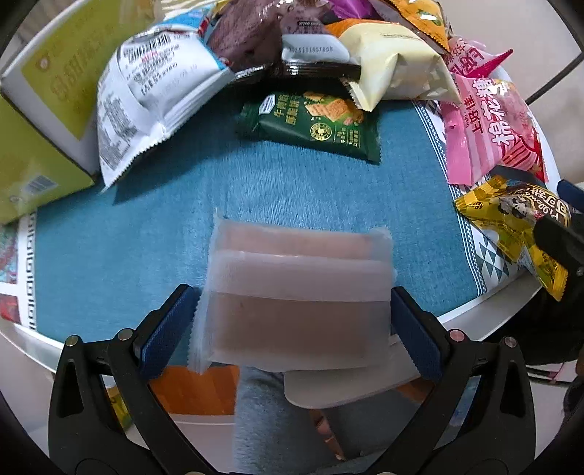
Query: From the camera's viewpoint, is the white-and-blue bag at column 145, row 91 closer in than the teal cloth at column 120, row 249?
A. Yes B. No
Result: A
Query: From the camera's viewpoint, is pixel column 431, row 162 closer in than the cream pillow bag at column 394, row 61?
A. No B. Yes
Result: A
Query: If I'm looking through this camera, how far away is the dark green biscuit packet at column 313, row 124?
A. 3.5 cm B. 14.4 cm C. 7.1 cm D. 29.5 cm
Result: B
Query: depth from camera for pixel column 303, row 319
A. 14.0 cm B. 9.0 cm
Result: B
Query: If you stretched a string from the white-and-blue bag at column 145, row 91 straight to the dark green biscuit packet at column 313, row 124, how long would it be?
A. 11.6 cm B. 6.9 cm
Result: A
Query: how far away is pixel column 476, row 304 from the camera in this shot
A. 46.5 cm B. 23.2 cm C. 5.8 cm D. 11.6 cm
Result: D
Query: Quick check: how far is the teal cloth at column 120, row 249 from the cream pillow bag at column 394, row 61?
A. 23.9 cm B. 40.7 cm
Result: A
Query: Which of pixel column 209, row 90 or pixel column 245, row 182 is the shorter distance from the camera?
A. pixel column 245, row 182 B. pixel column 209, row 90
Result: B
